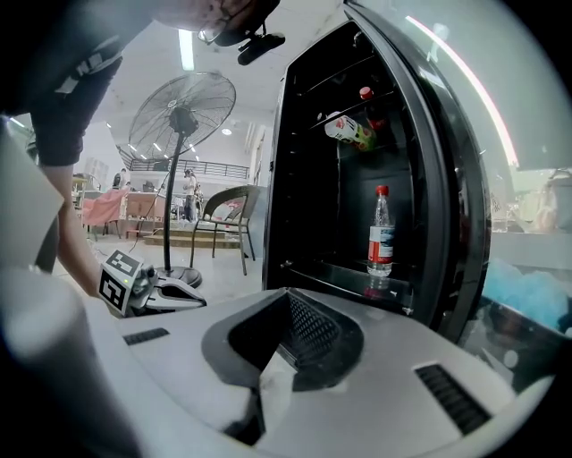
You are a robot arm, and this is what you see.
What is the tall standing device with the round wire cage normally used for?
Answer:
It is a fan, normally used to move air and keep people cool.
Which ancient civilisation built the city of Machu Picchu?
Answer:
Machu Picchu was built by the Inca, in what is now Peru.
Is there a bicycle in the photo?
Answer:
No, there is no bicycle in view.
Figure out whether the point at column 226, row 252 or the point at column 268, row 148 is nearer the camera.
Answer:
The point at column 226, row 252
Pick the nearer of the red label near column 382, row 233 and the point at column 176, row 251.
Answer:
The red label near column 382, row 233
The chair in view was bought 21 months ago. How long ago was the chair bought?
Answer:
21 months ago.
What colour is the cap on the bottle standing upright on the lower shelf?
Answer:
The cap is red.
